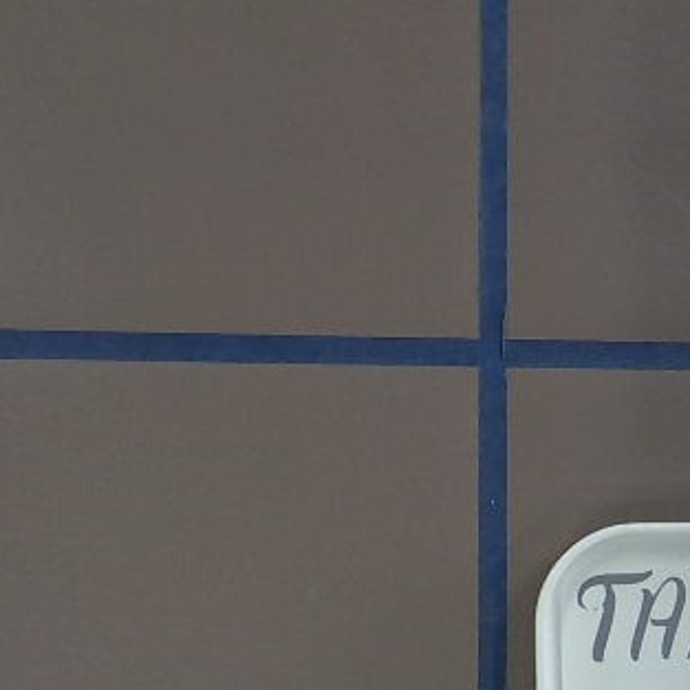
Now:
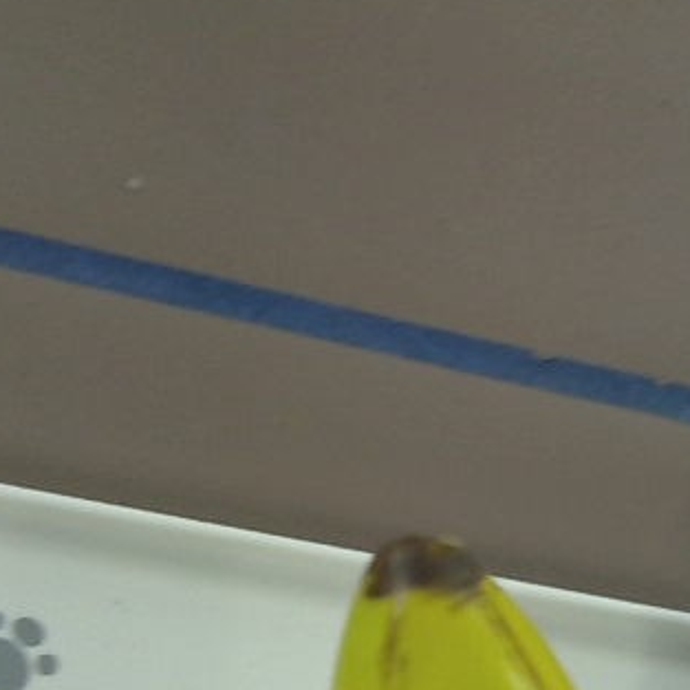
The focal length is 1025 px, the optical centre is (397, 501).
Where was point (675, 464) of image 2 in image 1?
out of view
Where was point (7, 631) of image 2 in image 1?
out of view
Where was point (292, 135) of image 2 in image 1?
out of view
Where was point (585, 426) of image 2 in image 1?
out of view
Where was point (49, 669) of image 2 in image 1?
out of view
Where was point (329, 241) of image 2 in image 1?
out of view
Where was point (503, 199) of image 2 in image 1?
out of view
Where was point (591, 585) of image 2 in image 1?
out of view
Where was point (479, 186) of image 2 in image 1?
out of view
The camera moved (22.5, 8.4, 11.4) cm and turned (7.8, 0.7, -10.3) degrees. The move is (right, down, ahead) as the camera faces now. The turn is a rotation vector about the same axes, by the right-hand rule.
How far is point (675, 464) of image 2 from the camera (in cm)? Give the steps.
Match in image 1: out of view, so can't triangulate
Depth ≈ 26.5 cm
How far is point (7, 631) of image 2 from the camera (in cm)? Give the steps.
Match in image 1: out of view, so can't triangulate
Depth ≈ 23.8 cm
